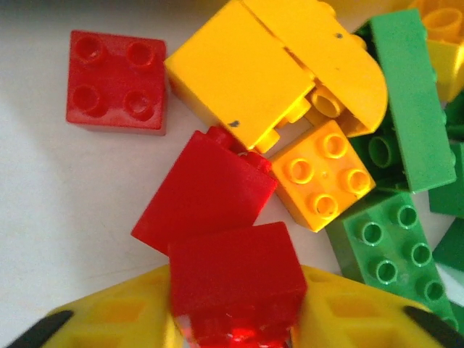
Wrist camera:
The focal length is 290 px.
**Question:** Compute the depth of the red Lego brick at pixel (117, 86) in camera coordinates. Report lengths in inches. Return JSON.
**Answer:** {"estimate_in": 3.8}

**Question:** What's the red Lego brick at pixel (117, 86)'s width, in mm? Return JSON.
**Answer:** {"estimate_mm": 32}

